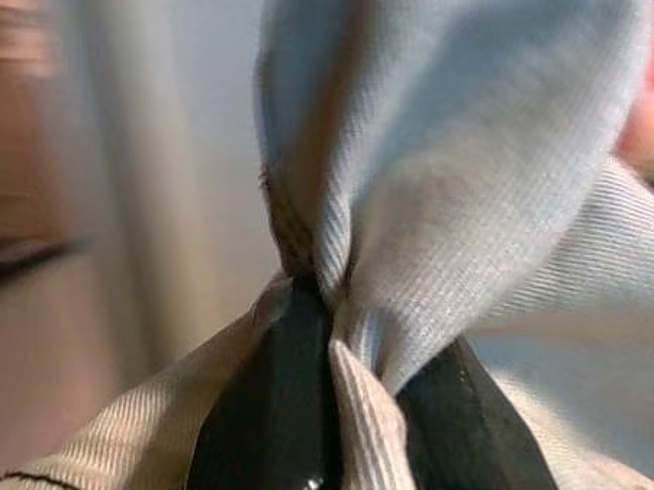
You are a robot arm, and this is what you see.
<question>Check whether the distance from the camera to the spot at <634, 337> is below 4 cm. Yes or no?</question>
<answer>No</answer>
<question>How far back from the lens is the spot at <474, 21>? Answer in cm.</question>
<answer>~7.3 cm</answer>
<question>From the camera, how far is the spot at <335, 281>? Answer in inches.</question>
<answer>~2.8 in</answer>
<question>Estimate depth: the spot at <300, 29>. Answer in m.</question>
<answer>~0.078 m</answer>
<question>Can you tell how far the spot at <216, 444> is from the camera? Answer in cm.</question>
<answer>~6.3 cm</answer>
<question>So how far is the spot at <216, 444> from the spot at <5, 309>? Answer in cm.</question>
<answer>~100.8 cm</answer>
